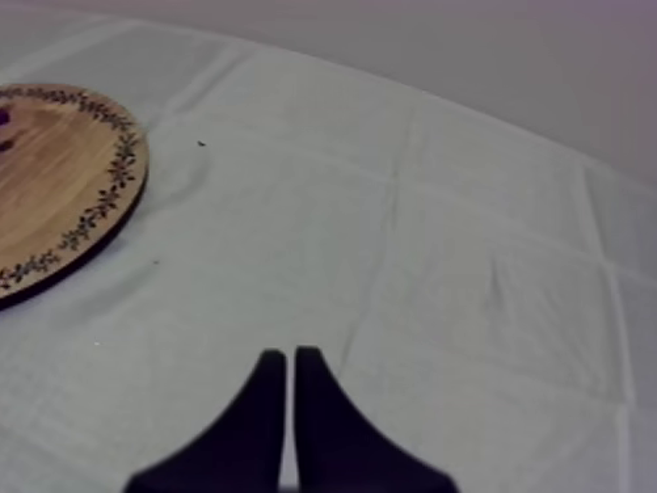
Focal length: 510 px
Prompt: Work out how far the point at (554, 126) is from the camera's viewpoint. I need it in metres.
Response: 0.591 m

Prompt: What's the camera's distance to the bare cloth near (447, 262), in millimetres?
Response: 390 mm

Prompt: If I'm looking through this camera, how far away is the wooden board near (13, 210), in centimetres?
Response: 31.3 cm

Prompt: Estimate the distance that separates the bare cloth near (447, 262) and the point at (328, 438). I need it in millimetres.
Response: 326 mm

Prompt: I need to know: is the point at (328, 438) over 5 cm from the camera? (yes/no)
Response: Yes

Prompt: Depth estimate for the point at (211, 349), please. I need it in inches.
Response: 11.4 in

